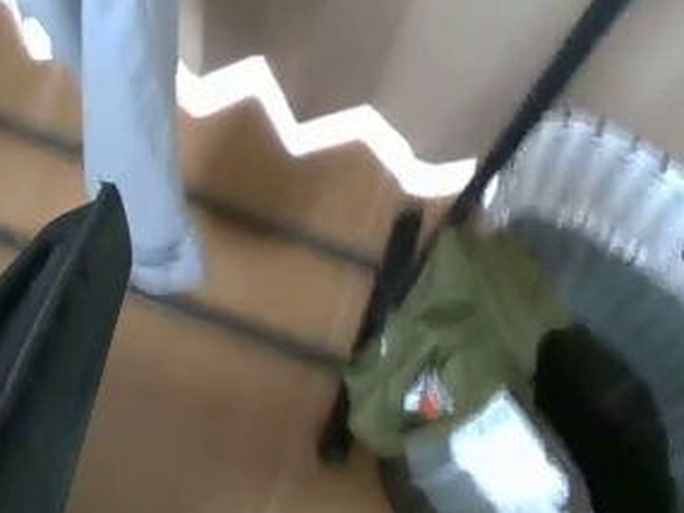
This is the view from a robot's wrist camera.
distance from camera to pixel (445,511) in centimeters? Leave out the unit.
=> 84.4
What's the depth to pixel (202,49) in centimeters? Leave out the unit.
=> 105.0
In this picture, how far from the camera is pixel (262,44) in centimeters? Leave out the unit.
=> 100.8
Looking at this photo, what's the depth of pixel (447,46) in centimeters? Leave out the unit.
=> 91.6
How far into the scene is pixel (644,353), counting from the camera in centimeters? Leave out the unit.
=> 94.0
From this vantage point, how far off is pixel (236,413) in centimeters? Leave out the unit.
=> 99.4
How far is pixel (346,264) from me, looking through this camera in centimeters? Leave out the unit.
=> 108.3
